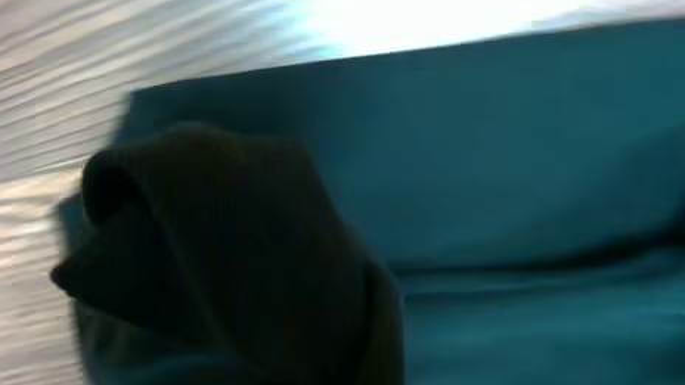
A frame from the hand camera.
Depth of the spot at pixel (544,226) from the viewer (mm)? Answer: 199 mm.
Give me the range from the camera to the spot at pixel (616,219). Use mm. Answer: 199 mm.
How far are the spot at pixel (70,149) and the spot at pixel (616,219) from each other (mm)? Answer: 225 mm.
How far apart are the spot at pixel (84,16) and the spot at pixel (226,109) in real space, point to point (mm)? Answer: 62 mm.
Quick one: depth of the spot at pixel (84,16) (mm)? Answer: 181 mm.
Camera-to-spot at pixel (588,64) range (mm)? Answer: 188 mm.
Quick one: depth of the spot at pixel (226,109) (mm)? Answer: 189 mm.
